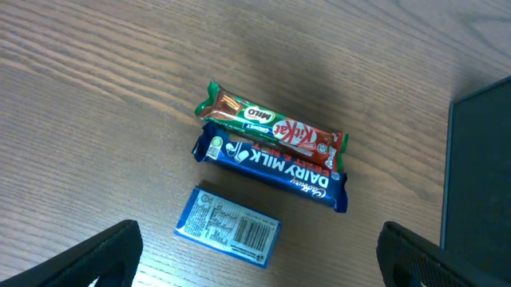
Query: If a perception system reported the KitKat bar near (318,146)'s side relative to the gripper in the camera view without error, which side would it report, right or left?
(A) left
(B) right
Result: B
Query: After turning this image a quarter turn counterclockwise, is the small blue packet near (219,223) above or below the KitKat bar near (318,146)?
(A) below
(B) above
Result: A
